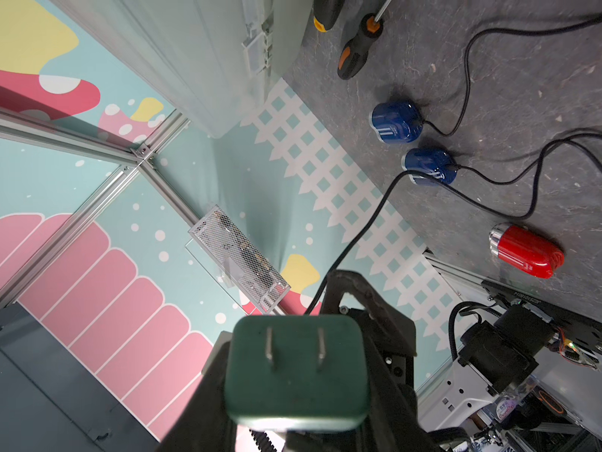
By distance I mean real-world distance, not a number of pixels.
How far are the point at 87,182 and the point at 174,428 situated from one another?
0.76 m

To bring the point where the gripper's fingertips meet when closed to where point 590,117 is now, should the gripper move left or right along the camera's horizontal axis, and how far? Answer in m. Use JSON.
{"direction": "right", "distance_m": 0.211}

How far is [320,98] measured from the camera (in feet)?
1.75

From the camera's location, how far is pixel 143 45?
0.18 meters

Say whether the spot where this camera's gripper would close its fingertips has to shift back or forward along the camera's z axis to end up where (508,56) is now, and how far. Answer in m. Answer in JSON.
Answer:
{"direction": "forward", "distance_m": 0.102}

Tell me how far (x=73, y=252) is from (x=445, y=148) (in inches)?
36.17

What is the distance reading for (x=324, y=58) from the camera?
405 millimetres

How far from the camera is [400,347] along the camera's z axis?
17.8cm

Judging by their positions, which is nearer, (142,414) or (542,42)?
(542,42)

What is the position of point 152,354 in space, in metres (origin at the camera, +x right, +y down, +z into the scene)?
(-0.438, 0.349, 0.734)

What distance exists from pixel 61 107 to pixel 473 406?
32.03 inches

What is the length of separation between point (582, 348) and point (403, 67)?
0.51m

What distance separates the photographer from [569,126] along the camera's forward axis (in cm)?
20.2

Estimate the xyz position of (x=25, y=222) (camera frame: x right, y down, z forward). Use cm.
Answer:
(-62.6, -0.8, 54.9)

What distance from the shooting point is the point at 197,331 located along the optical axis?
73.8cm

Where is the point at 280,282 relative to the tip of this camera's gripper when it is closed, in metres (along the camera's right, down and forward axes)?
(-0.048, 0.074, 0.498)

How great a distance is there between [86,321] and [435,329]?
3.378 ft

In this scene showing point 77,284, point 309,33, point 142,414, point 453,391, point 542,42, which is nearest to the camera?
point 542,42

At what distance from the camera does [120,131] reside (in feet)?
1.85

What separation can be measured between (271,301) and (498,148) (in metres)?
0.48

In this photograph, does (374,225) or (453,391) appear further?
(374,225)

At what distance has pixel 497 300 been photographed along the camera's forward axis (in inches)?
20.45

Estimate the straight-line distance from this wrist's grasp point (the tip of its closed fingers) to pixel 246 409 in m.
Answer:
0.03

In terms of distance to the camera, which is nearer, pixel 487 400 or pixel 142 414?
pixel 487 400

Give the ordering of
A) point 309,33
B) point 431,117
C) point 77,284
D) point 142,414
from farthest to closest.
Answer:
1. point 142,414
2. point 77,284
3. point 309,33
4. point 431,117

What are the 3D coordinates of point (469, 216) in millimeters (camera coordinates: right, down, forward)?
(264, -15, 406)

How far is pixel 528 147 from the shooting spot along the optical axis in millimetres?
242
